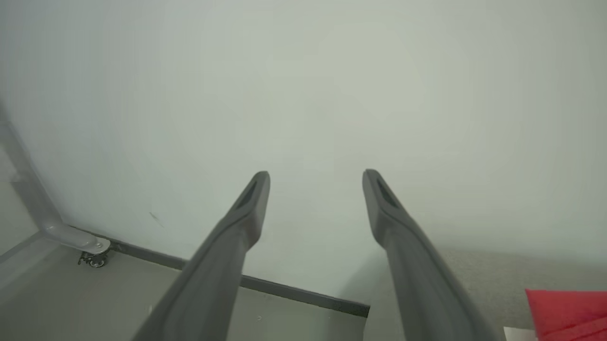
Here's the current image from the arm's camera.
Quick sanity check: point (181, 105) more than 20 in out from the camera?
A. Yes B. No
B
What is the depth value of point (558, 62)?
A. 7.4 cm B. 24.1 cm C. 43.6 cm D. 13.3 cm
B
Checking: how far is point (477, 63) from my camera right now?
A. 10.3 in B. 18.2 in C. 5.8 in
A
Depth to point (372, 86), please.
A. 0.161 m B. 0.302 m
B
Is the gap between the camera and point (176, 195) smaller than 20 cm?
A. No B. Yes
A
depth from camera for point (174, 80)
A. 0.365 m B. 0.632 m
A
